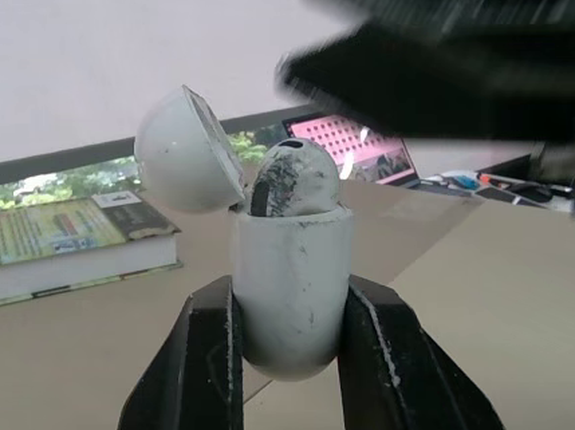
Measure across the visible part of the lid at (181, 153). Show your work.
True size ≈ 1.9 cm
Endpoints: (157, 105), (210, 210)
Size in pixels = √((210 − 157)² + (210 − 105)²) = 118 px
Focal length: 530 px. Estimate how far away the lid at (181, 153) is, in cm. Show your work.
Distance = focal length × true size / size in pixels = 530 × 1.9 / 118 = 8.5 cm
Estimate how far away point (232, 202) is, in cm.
8.5
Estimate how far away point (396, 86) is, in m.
0.088
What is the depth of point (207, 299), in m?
0.082
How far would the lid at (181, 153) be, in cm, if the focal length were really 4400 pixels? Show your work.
Distance = focal length × true size / size in pixels = 4400 × 1.9 / 118 = 70.8 cm
